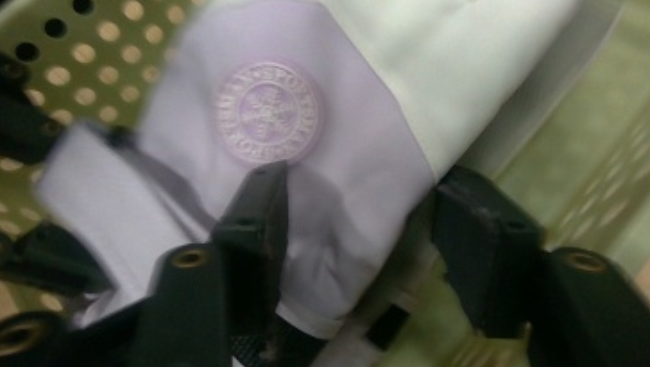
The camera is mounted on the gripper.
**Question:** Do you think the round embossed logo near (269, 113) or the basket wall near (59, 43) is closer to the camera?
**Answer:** round embossed logo

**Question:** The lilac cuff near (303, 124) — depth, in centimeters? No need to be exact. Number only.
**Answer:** 10

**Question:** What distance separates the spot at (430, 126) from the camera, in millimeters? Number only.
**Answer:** 91

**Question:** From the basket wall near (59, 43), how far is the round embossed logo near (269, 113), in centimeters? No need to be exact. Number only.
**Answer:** 13

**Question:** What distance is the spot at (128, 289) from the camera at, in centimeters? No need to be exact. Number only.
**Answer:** 10

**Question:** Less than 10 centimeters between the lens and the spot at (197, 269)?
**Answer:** yes

